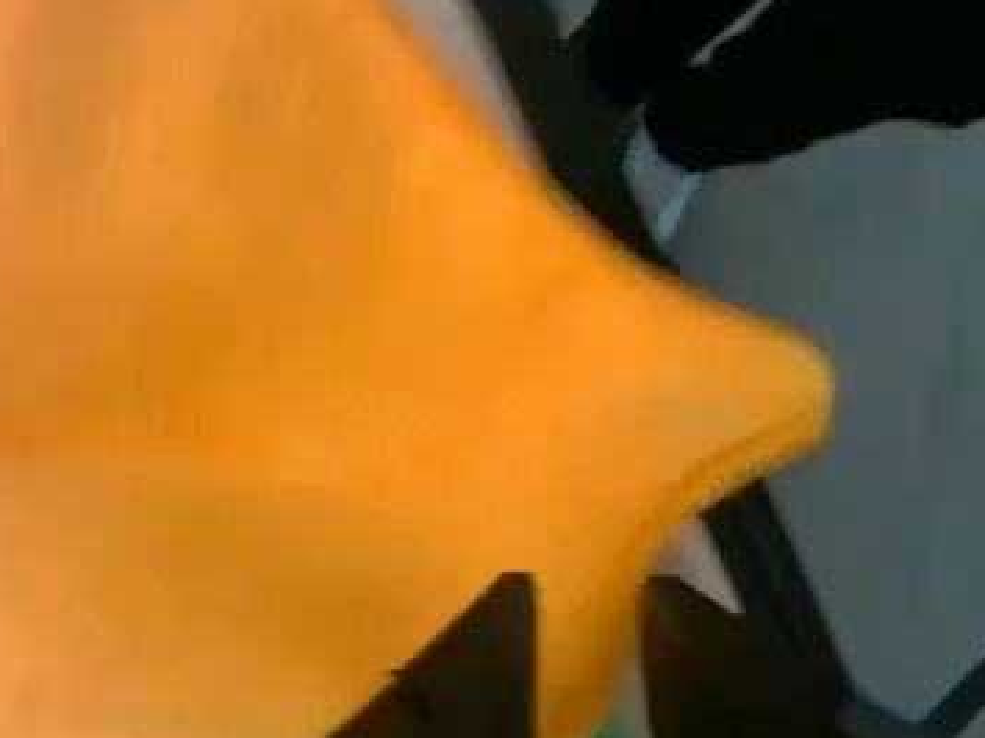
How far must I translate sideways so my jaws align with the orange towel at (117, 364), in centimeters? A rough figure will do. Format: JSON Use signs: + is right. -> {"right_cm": -7}
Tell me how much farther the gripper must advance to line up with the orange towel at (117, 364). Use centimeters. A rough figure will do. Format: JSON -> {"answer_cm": 4}
